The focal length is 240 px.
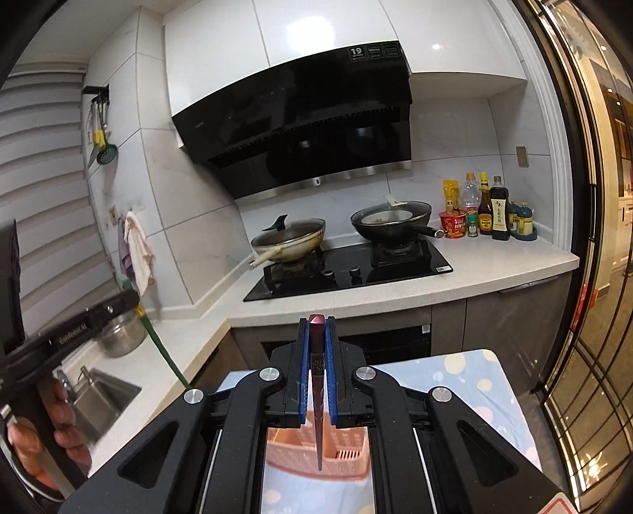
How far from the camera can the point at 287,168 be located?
3.425ft

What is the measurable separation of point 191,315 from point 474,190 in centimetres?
133.9

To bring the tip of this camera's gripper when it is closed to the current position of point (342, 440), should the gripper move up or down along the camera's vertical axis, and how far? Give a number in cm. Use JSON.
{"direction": "down", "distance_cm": 24.4}

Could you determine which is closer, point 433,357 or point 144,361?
point 433,357

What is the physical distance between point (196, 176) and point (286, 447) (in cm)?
104.0

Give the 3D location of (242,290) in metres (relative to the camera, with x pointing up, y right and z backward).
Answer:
(-0.107, -0.320, -1.004)

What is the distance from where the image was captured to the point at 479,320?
665 mm

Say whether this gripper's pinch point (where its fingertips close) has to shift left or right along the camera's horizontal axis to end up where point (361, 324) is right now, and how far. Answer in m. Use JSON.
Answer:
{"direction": "right", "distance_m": 0.131}

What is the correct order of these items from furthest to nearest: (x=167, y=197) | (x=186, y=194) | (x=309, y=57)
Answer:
1. (x=186, y=194)
2. (x=167, y=197)
3. (x=309, y=57)

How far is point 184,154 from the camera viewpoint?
85.3 cm

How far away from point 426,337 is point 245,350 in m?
0.650

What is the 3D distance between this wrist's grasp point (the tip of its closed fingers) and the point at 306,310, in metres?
0.615

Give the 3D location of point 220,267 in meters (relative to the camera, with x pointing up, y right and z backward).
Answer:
(-0.008, -0.440, -1.047)

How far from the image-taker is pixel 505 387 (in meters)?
0.343

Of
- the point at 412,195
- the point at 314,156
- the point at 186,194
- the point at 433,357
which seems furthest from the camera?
the point at 412,195

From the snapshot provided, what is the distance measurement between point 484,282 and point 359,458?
23.80 inches

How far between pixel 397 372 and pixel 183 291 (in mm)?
764

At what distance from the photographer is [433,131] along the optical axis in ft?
3.161

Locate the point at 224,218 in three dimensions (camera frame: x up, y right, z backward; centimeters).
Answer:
(23.2, -45.9, -112.1)

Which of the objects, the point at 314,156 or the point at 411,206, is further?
the point at 314,156

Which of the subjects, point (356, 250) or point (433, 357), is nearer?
point (433, 357)

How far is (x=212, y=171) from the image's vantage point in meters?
1.044

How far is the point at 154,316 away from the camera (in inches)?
35.35

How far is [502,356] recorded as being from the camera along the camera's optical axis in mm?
708

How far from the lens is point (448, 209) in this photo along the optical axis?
3.425 feet

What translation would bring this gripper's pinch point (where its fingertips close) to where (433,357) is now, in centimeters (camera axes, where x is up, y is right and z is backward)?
(-16.8, 25.6, -34.7)

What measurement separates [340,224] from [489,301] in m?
0.797
